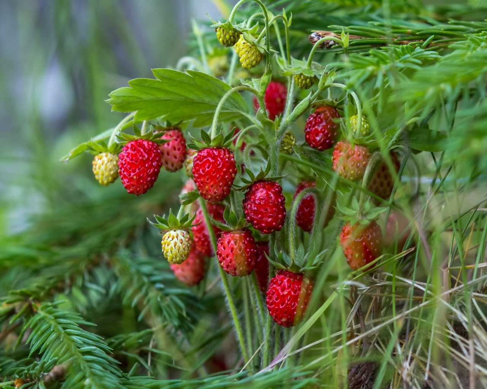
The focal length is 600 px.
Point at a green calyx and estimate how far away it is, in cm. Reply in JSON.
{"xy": [299, 260], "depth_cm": 15.4}
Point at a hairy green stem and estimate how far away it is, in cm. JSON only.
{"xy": [226, 283], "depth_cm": 16.8}
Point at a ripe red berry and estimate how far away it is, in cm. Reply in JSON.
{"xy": [288, 297], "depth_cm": 14.9}
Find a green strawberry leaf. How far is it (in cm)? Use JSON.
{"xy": [178, 97], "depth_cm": 16.1}
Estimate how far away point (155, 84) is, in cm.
15.7
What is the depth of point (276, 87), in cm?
18.8
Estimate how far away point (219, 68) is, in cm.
21.1
